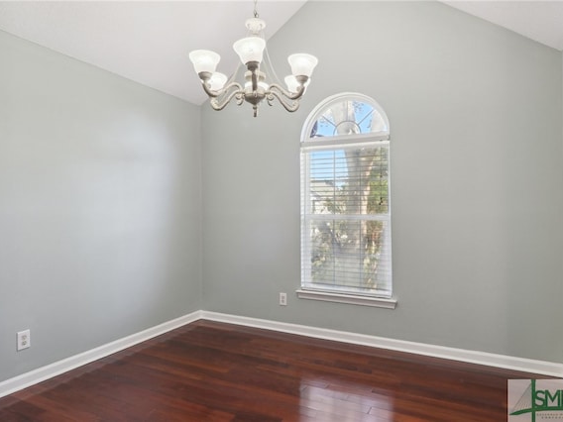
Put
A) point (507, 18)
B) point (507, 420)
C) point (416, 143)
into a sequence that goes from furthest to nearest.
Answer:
1. point (416, 143)
2. point (507, 18)
3. point (507, 420)

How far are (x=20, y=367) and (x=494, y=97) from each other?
4.03m

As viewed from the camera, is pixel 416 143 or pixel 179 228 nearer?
pixel 416 143

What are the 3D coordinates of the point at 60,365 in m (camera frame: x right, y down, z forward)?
(-1.69, 1.18, 2.89)

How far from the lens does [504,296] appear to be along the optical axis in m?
2.84

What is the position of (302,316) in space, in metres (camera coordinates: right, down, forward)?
(0.21, 1.05, 3.67)

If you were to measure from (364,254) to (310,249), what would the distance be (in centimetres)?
55

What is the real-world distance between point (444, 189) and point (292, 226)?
4.76 feet

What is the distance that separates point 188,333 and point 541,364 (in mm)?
3068

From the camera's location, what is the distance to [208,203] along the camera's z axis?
4.23m

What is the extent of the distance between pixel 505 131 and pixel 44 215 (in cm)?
355

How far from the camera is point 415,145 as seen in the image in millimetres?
3142

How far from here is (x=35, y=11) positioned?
2541 millimetres

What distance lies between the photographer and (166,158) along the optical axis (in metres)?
3.86

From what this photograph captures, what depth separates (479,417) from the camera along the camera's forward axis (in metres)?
2.15

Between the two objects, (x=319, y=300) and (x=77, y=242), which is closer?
(x=77, y=242)

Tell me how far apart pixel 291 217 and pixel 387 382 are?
1729 mm

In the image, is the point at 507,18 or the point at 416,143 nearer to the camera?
the point at 507,18

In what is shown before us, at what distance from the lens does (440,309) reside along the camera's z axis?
3063 mm

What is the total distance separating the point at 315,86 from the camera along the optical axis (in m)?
3.57

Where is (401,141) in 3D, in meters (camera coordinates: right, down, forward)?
(1.05, -0.61, 3.20)

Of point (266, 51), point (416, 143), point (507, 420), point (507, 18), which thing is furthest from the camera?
point (266, 51)

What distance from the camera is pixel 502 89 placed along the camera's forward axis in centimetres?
282
